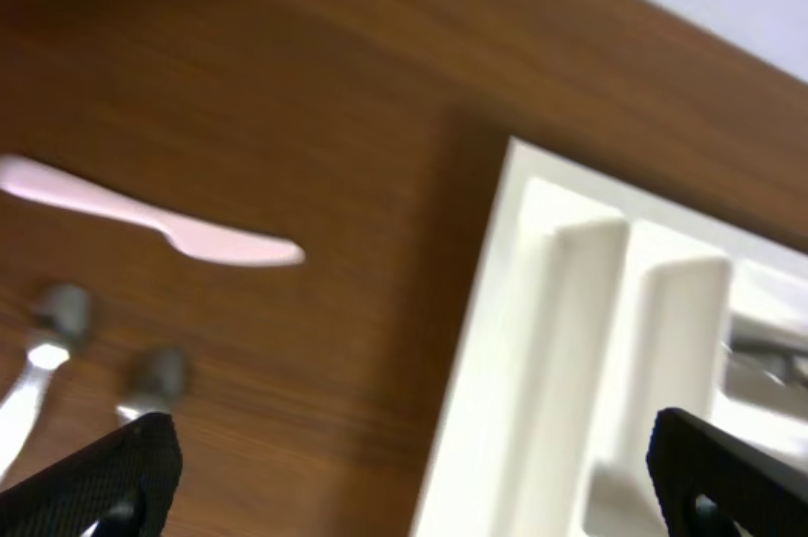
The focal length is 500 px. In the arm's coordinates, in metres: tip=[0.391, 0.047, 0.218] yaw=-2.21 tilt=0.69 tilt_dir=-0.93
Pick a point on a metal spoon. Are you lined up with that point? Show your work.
Metal spoon: pixel (59, 332)
Where the gripper would land if it went straight down: (332, 385)
Gap right in the image ≈ -0.155 m
Gap up in the image ≈ 0.029 m
Image right, in the arm's axes = (cos(yaw), sin(yaw)) = (cos(-2.21), sin(-2.21)) = (-0.597, -0.803)
Image up, in the arm's axes = (-sin(yaw), cos(yaw)) = (0.803, -0.597)
Move = gap right × image right + gap up × image up = -0.155 × (-0.597, -0.803) + 0.029 × (0.803, -0.597) = (0.116, 0.107) m
New position = tip + move = (0.391, 0.047) + (0.116, 0.107) = (0.507, 0.154) m
Distance to move = √(0.116² + 0.107²) = 0.158 m
Lined up (within 0.02 m)? 0.158 ≥ 0.02, so no
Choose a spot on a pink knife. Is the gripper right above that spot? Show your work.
Pink knife: pixel (209, 243)
Where the gripper would land if it went straight down: (332, 385)
Gap right in the image ≈ -0.079 m
Gap up in the image ≈ 0.086 m
Image right, in the arm's axes = (cos(yaw), sin(yaw)) = (cos(-2.21), sin(-2.21)) = (-0.597, -0.803)
Image up, in the arm's axes = (-sin(yaw), cos(yaw)) = (0.803, -0.597)
Move = gap right × image right + gap up × image up = -0.079 × (-0.597, -0.803) + 0.086 × (0.803, -0.597) = (0.116, 0.012) m
New position = tip + move = (0.391, 0.047) + (0.116, 0.012) = (0.507, 0.059) m
Distance to move = √(0.116² + 0.012²) = 0.117 m
Lined up (within 0.02 m)? 0.117 ≥ 0.02, so no
